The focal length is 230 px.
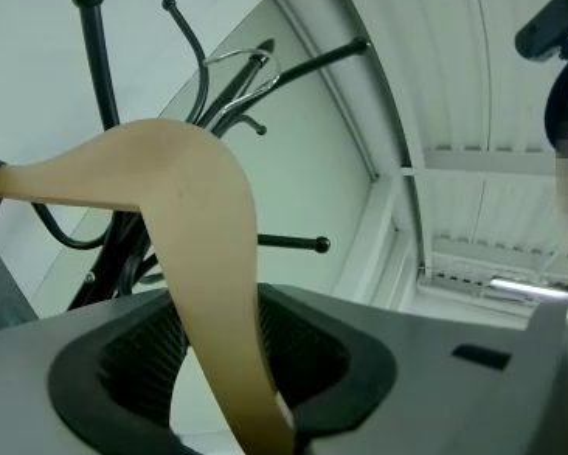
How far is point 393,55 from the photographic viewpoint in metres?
1.018

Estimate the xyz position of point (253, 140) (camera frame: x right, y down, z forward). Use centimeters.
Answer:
(-10.6, -32.8, 84.3)

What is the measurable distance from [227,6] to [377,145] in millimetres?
1342

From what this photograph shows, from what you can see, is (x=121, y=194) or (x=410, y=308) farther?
(x=410, y=308)

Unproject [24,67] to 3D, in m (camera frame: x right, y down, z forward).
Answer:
(-0.446, -0.269, 0.183)

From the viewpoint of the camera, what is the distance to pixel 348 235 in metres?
1.674

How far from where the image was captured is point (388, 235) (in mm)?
2434

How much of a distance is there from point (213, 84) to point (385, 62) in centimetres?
98.2

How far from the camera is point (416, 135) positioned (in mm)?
1468

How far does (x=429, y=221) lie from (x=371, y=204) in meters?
1.024

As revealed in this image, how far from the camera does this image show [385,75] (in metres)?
1.149

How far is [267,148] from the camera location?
907 mm

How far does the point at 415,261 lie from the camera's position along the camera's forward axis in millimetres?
3226

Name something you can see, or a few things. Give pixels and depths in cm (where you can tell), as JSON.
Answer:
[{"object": "hanger", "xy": [193, 236]}, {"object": "coat rack", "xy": [100, 72], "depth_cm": 9.5}]

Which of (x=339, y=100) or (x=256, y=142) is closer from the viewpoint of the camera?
(x=256, y=142)

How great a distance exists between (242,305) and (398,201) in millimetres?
2300

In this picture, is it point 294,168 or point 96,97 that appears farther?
point 294,168

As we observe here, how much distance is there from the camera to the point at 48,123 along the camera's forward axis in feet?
0.823
